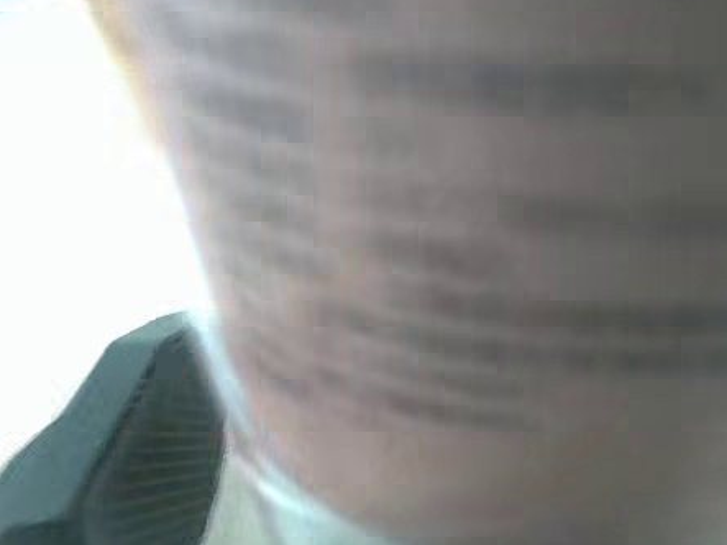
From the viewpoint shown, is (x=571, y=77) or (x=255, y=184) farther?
(x=255, y=184)

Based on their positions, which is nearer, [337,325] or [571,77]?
[571,77]

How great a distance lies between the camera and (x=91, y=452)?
6.3cm

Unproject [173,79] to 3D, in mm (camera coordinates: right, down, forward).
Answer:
(-22, -22, 78)

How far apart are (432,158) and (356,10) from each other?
0.01 m

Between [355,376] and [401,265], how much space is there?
16 mm

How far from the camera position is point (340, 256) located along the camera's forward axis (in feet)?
0.24

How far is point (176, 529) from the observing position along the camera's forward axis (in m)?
0.07

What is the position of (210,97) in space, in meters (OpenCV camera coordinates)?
(-0.017, -0.020, 0.075)

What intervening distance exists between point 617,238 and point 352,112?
0.03 metres

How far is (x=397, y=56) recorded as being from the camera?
0.203 feet

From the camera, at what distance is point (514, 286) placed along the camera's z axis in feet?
0.22

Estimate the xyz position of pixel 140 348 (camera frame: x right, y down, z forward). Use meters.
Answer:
(-0.026, 0.009, 0.079)

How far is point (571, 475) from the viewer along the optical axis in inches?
2.98

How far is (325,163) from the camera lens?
0.07 metres

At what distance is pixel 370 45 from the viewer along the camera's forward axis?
0.06 m

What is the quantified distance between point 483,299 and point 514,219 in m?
0.01

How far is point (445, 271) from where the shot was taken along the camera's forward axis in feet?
0.23

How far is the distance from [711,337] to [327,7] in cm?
4.5
